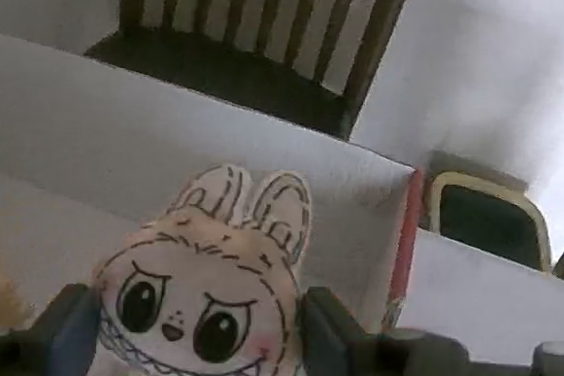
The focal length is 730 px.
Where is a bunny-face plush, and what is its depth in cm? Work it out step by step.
Position in the image: (197, 291)
Endpoints: (96, 276), (298, 289)
Size in the image = √((298 - 96)² + (289 - 276)²) = 202 px
True size ≈ 4.1 cm
Depth = focal length × true size / size in the image = 730 × 4.1 / 202 = 14.8 cm
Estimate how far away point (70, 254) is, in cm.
41.3
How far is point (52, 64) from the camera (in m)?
0.38
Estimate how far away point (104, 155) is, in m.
0.41
